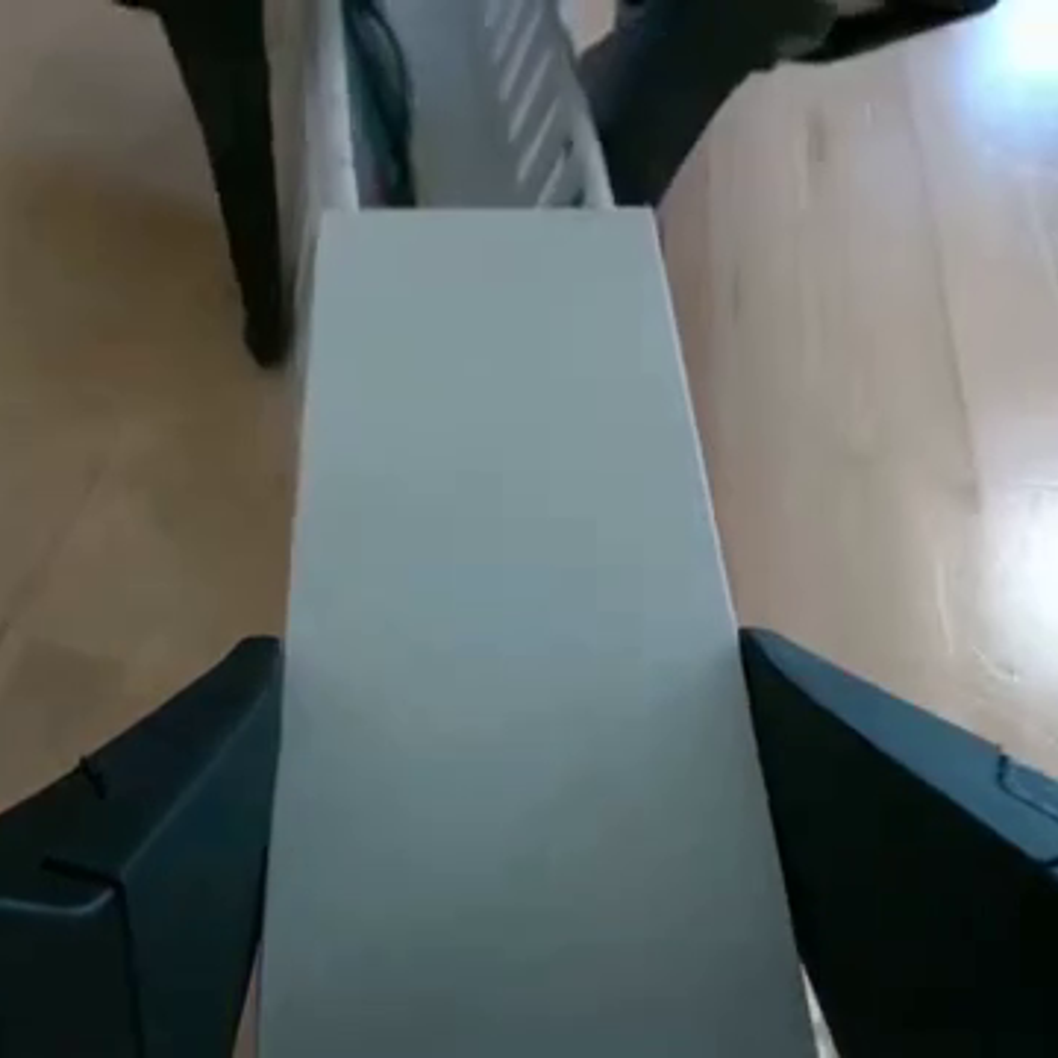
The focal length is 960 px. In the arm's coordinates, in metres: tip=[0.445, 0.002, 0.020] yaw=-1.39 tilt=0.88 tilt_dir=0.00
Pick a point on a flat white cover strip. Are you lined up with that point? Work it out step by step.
Flat white cover strip: at (501, 589)
Spot straight below the gripper: (546, 694)
Error right in the image ≈ -0.009 m
Error up in the image ≈ 0.008 m
Image right, in the arm's axes = (cos(yaw), sin(yaw)) = (cos(-1.39), sin(-1.39)) = (0.180, -0.984)
Image up, in the arm's axes = (-sin(yaw), cos(yaw)) = (0.984, 0.180)
Move = error right × image right + error up × image up = -0.009 × (0.180, -0.984) + 0.008 × (0.984, 0.180) = (0.006, 0.010) m
New position = tip + move = (0.445, 0.002) + (0.006, 0.010) = (0.451, 0.012) m
Distance to move = √(0.006² + 0.010²) = 0.012 m
Lined up (within 0.02 m)? 0.012 < 0.02, so yes
